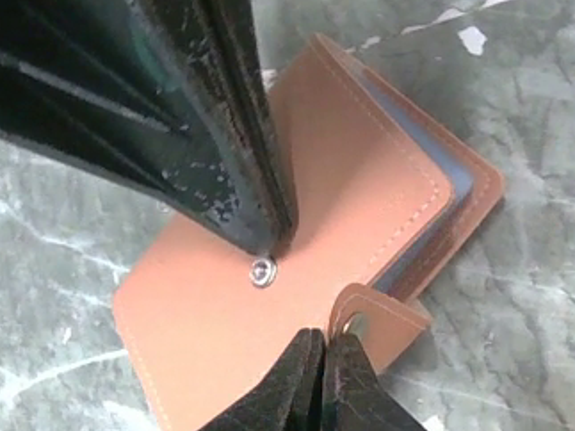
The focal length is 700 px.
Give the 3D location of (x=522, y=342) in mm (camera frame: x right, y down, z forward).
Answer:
(64, 35, 184)

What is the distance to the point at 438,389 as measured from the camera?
19.4cm

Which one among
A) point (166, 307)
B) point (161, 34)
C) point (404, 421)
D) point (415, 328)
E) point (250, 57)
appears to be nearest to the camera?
point (404, 421)

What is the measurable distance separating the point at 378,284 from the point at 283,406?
0.236 ft

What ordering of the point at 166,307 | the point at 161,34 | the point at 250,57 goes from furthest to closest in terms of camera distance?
the point at 166,307 > the point at 250,57 > the point at 161,34

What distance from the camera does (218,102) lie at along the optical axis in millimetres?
145

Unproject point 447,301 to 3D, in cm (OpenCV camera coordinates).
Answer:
(4.6, 2.5, 19.5)

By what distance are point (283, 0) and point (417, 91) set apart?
56mm

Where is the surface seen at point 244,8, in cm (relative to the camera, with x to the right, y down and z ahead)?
(-0.9, -4.3, 15.0)

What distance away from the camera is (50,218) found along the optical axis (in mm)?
272

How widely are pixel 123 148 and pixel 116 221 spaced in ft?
0.30

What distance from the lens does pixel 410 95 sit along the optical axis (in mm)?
206

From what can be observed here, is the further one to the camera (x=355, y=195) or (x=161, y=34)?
(x=355, y=195)

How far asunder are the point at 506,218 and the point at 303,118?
6.2cm

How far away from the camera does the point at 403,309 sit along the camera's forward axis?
6.79 inches

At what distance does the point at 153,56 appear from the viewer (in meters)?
0.14

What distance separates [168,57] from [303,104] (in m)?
0.06

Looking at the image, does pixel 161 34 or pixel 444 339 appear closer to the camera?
pixel 161 34

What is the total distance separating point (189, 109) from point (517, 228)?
0.10 m

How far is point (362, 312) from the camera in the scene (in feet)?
0.53

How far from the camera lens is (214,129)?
5.85 inches

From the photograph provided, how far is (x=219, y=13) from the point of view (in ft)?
0.47

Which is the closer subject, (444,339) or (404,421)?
(404,421)
